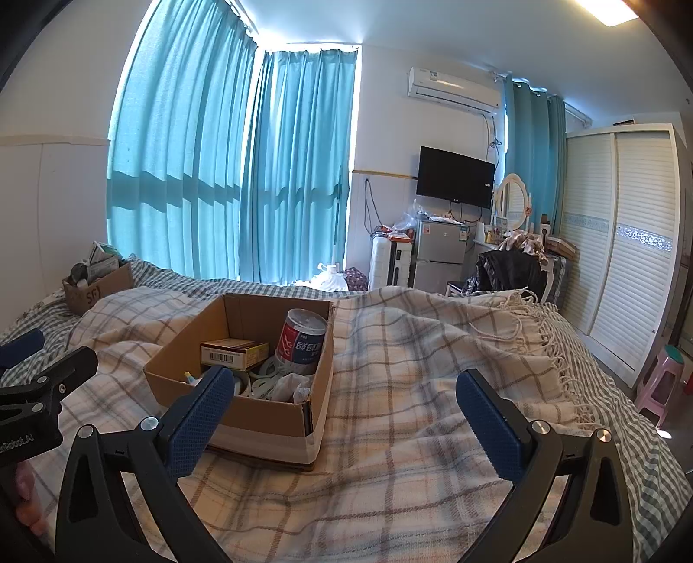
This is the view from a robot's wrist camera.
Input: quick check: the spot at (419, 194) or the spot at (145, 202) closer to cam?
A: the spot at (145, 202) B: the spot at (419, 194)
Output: A
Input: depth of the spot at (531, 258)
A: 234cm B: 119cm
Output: B
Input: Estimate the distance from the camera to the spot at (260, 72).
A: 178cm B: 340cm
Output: A
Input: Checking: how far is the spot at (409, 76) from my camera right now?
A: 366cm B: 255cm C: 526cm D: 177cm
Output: D
